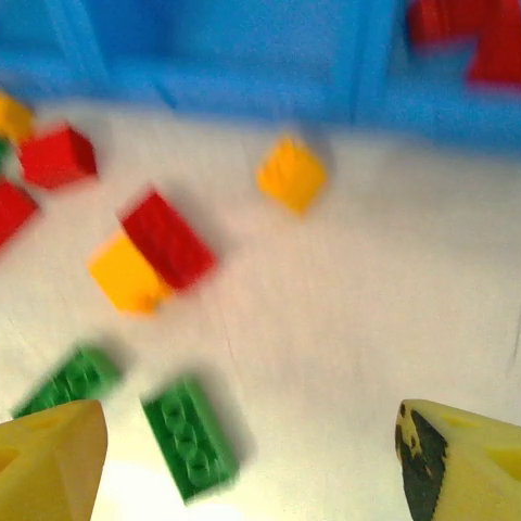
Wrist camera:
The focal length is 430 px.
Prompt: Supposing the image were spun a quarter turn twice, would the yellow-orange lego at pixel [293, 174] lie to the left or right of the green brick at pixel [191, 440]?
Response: Left

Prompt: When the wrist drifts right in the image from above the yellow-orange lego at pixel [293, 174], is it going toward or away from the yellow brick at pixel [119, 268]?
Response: Away from

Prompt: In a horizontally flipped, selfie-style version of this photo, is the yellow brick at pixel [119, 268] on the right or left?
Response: Right

